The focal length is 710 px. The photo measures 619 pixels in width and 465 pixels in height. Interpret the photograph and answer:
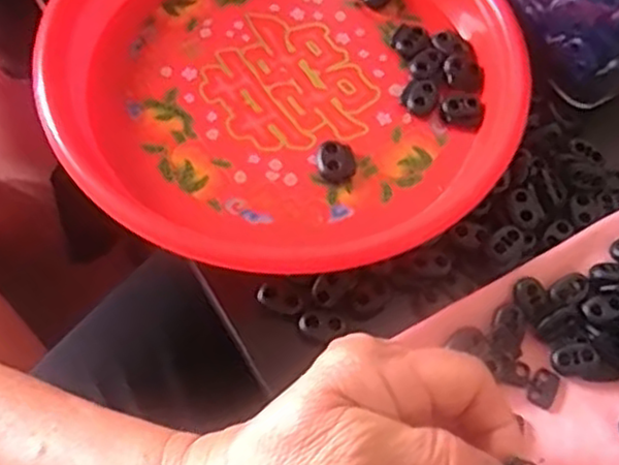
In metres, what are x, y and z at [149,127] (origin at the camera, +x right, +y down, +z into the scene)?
(-0.081, -0.052, 0.365)

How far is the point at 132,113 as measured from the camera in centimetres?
36.7

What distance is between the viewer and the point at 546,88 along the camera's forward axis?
0.391 meters

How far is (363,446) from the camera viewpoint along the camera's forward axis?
0.230 m

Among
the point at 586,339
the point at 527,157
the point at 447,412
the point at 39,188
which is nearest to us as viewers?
the point at 447,412

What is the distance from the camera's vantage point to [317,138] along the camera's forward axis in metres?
0.365

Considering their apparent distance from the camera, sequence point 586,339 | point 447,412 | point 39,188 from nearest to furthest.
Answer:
1. point 447,412
2. point 586,339
3. point 39,188

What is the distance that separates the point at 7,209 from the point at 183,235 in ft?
3.107

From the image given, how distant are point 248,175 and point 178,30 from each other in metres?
0.097

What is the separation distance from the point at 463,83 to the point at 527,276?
0.361 ft

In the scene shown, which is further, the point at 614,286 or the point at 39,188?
the point at 39,188

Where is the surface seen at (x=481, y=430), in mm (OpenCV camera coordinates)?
(63, 73, 259)

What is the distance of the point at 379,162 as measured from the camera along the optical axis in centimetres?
36.0

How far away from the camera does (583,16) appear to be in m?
0.353

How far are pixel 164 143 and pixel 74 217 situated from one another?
568 mm

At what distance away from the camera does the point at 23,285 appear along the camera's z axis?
106.1 centimetres

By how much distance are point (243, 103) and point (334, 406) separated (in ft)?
0.622

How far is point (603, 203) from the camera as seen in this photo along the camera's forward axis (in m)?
0.359

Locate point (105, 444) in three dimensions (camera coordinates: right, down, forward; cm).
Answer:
(-7.7, 8.0, 26.6)

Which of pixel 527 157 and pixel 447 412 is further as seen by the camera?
pixel 527 157

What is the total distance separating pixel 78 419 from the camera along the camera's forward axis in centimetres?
28.0

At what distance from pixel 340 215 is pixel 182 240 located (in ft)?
0.258
